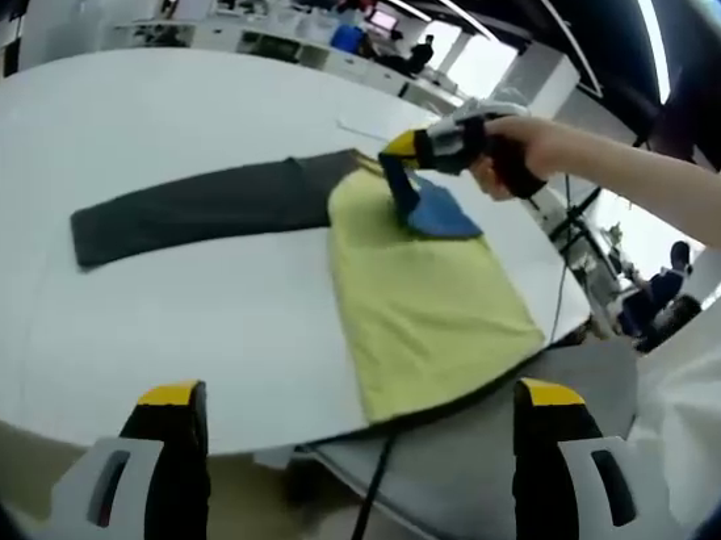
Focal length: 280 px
Tell me if the garment at pixel x=427, y=301 is beyond 60cm from the camera. Answer yes or no.
No
Tell me if the spot at pixel x=476, y=78 is beyond 190cm from the camera. Answer yes or no.
Yes
Tell me if the spot at pixel x=499, y=243 is beyond 30cm from the camera. Answer yes or no.
Yes
Tell me if the spot at pixel x=179, y=289 is beyond 45cm from the camera. Answer yes or no.
No
